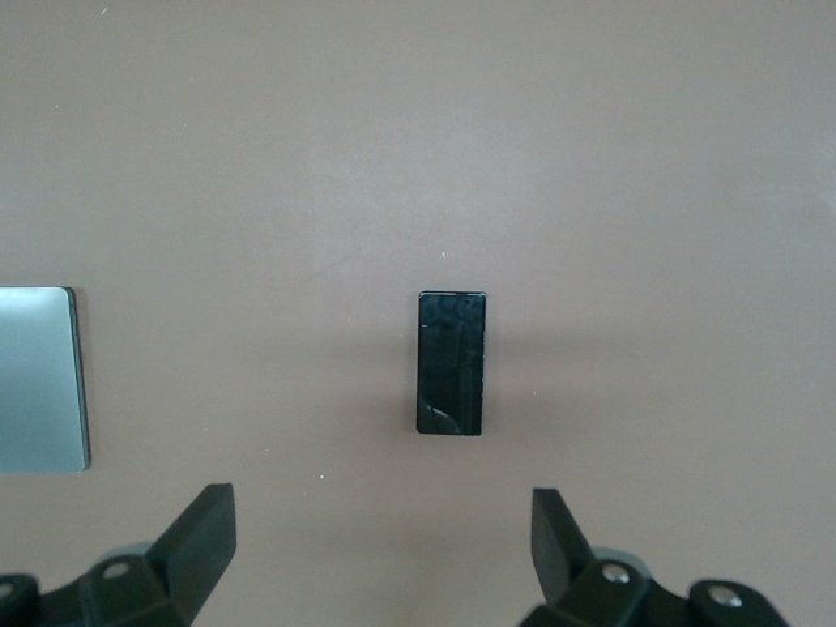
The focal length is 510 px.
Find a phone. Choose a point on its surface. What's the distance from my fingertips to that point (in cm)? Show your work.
Where the fingertips would meet: pixel (388, 499), depth ≈ 16.4 cm
Phone: pixel (451, 316), depth ≈ 54.0 cm
Forward = object depth - fingertip depth = 54.0 - 16.4 = 37.6 cm
Right of the fingertips ≈ 4.3 cm
Down from the fingertips ≈ -5.8 cm
Total distance = √(forward² + right² + down²) = √(37.6² + 4.3² + (-5.8)²) = 38.3 cm
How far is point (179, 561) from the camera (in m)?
0.116
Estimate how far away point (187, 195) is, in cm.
53.9
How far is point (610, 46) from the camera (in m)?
0.510
